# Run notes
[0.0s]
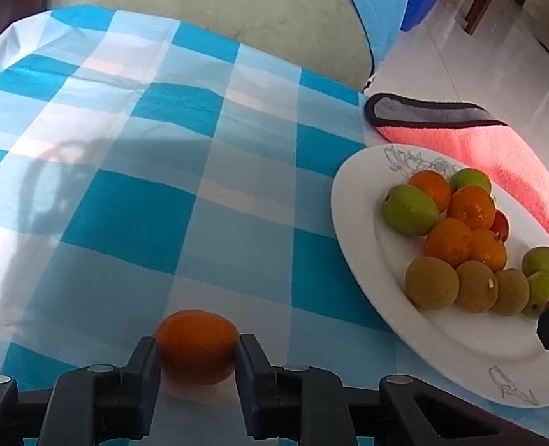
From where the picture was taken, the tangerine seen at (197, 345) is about 0.14 meters away.
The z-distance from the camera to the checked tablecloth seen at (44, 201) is 0.22 meters.
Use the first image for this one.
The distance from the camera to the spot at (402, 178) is 0.32 meters.
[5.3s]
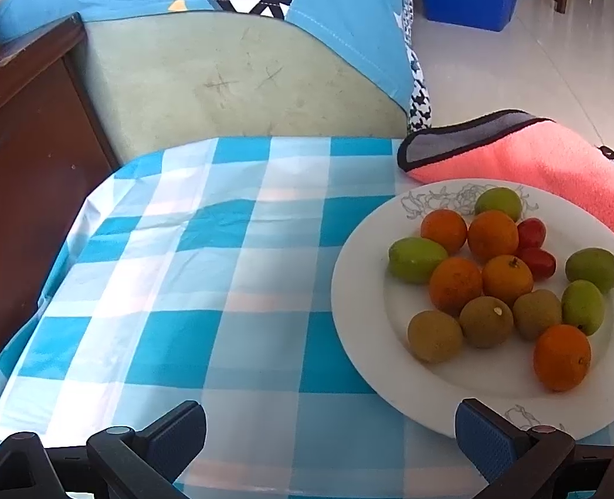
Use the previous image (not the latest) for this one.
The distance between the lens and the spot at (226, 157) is 0.29 meters.
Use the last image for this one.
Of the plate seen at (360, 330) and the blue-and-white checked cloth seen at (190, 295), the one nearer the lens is the plate.
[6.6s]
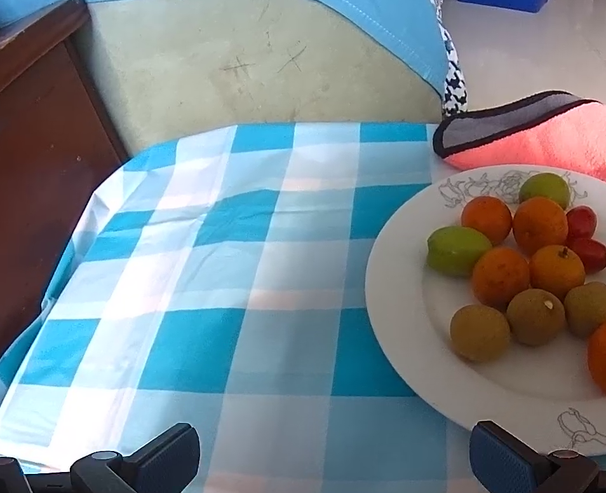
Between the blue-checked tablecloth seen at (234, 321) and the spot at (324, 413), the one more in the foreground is the spot at (324, 413).
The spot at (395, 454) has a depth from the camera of 0.20 meters.
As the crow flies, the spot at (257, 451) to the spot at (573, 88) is 1.18 meters.
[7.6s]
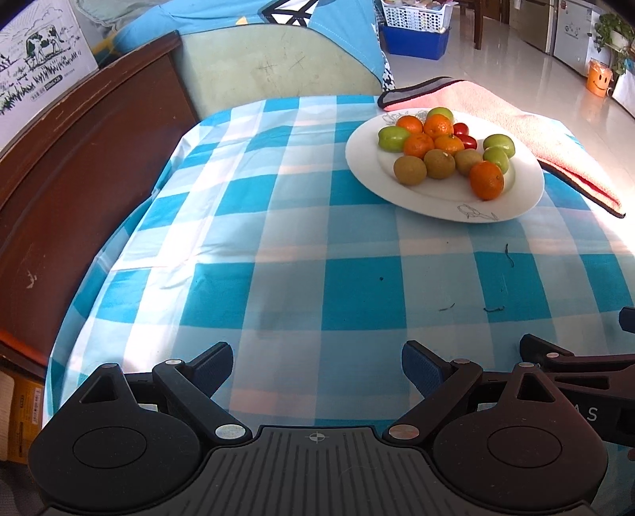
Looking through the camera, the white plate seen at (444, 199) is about 0.23 meters away.
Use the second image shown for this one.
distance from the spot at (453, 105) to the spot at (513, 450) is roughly 1.12 meters
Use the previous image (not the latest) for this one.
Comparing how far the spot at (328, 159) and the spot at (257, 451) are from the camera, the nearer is the spot at (257, 451).
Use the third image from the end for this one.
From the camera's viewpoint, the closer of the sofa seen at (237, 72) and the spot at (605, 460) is the spot at (605, 460).
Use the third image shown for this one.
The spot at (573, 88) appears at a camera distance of 1.01 meters.
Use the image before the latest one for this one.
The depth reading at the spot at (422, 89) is 0.38 meters.
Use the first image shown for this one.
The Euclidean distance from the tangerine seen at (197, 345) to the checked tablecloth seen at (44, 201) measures 0.13 meters.
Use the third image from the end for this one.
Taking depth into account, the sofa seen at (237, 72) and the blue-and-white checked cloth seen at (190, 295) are 0.21 meters apart.
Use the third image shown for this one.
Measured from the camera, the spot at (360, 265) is 0.29 meters away.
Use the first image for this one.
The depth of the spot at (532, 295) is 0.26 meters.
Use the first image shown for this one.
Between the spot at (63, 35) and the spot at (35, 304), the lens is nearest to the spot at (35, 304).
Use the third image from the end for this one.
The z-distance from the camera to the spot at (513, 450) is 0.09 meters.
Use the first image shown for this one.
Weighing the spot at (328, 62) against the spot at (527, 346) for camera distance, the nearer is the spot at (527, 346).
